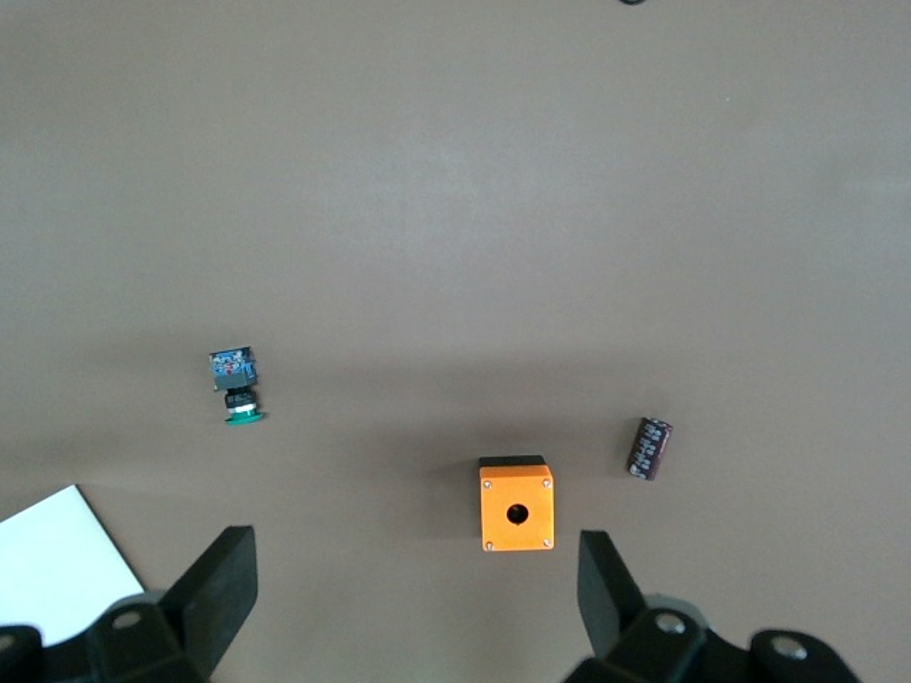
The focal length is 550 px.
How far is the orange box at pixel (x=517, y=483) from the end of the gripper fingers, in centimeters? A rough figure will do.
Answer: 40 centimetres
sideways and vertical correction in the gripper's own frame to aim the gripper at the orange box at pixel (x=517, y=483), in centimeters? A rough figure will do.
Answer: right: 7 centimetres and down: 12 centimetres
